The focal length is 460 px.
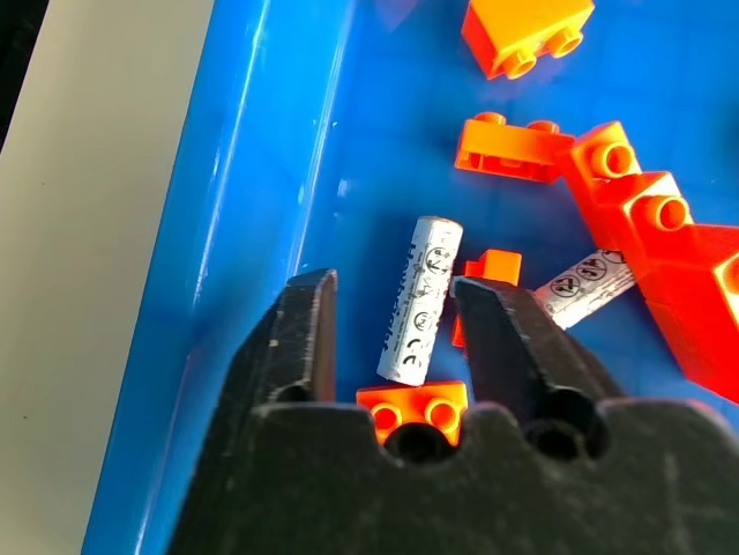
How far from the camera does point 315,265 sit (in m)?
0.135

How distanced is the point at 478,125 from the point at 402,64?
36 mm

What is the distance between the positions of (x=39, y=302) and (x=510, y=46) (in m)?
0.160

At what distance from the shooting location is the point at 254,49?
0.272 ft

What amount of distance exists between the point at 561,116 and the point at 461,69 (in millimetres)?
34

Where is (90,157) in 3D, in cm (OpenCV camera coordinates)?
(-8.9, -3.8, 14.6)

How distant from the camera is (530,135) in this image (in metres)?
0.125

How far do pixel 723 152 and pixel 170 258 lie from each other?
0.526 ft

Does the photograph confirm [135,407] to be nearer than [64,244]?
Yes

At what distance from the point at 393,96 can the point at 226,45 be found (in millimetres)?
70

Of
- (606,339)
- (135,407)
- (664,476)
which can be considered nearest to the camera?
(664,476)

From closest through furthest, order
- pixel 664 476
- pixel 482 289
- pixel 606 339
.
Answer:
1. pixel 664 476
2. pixel 482 289
3. pixel 606 339

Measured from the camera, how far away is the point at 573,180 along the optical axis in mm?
122

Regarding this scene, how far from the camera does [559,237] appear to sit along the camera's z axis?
136 mm

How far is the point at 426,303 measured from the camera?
0.125 metres

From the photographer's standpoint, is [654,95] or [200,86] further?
[654,95]

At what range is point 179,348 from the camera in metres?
0.074

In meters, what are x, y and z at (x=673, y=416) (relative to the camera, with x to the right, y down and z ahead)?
(0.041, 0.019, 0.060)

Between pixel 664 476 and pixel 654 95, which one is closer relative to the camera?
pixel 664 476

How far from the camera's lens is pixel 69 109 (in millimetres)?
148

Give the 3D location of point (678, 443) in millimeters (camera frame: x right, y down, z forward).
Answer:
(39, 21, 56)

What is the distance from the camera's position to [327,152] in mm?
140
